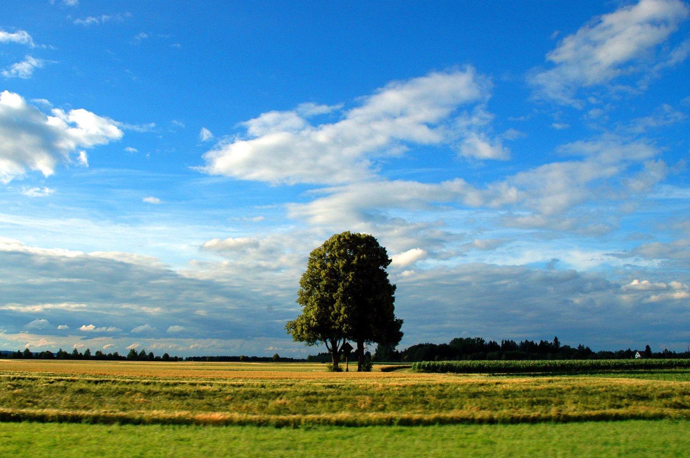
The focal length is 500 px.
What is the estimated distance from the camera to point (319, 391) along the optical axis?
21.0m

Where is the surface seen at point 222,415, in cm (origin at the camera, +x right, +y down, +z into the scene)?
(-369, 565, 1520)

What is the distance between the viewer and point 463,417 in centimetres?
1514

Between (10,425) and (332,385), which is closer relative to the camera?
(10,425)

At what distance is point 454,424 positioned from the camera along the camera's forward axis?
579 inches

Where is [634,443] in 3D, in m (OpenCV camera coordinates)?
(7.05, 5.25, 12.29)

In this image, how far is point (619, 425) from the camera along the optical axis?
14.6m

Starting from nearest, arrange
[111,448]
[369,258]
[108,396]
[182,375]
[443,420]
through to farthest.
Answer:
[111,448] < [443,420] < [108,396] < [182,375] < [369,258]

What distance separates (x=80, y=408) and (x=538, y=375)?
44433 millimetres

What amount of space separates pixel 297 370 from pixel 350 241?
13.9 m

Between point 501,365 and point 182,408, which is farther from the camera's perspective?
point 501,365

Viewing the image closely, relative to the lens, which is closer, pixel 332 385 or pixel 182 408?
pixel 182 408

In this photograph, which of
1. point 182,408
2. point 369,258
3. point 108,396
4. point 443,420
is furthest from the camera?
point 369,258

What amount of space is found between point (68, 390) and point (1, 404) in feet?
11.9

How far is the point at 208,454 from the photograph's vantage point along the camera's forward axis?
37.5ft

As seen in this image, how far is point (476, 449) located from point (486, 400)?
7.80 meters

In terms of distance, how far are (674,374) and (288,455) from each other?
52.8 meters

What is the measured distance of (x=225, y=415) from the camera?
50.3ft

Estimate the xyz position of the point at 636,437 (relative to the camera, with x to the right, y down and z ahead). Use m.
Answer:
(7.52, 5.39, 12.99)

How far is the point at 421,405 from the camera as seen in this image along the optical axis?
18080 millimetres

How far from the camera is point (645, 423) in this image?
15.0m

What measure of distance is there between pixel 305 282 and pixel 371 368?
1300 centimetres

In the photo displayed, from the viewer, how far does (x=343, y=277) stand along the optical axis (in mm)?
48054
